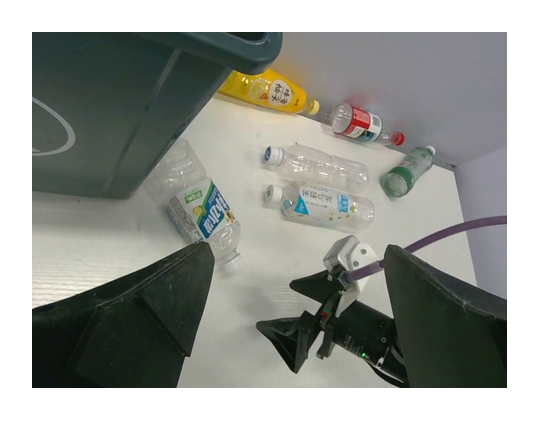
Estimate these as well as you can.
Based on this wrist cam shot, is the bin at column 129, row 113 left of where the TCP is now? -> Yep
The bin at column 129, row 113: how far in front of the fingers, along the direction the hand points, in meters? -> 0.110 m
